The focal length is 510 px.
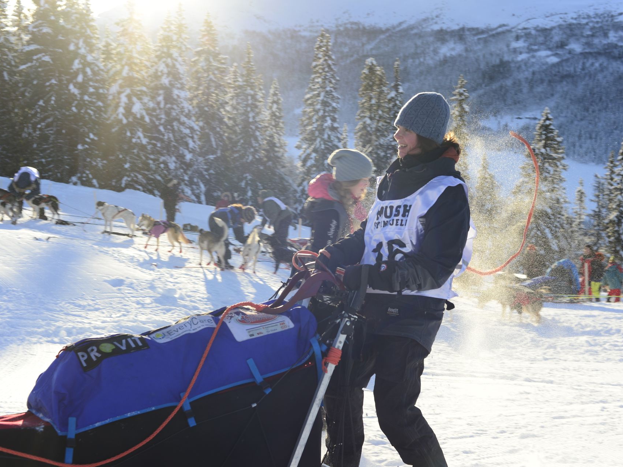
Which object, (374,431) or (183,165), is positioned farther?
(183,165)

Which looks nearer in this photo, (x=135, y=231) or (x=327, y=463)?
(x=327, y=463)

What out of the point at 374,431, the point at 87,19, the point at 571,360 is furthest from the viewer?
the point at 87,19

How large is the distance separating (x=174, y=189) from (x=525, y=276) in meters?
9.45

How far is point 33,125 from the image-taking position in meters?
25.7

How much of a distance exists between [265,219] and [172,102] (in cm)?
1916

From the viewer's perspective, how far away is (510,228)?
17449 mm

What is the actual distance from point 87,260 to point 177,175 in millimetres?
20501

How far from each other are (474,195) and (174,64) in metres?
18.5

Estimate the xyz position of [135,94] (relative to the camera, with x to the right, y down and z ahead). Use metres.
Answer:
(-8.93, -7.05, 26.18)

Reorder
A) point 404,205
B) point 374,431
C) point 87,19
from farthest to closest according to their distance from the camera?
point 87,19 > point 374,431 > point 404,205

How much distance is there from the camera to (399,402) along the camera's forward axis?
2.19 meters

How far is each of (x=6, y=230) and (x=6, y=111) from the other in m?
21.7

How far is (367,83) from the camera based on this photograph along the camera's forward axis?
92.8ft

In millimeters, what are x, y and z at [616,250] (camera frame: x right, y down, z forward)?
(18903, 1052, 31196)

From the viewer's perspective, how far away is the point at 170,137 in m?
27.8

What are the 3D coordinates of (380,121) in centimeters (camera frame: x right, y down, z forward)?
(373, -604, 2758)

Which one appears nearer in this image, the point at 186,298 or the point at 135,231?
the point at 186,298

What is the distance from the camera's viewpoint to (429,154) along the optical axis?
2.29 m

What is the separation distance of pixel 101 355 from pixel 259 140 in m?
33.1

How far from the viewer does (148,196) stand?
2405cm

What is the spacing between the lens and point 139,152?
86.9 feet

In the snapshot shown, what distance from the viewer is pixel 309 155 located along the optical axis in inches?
1260
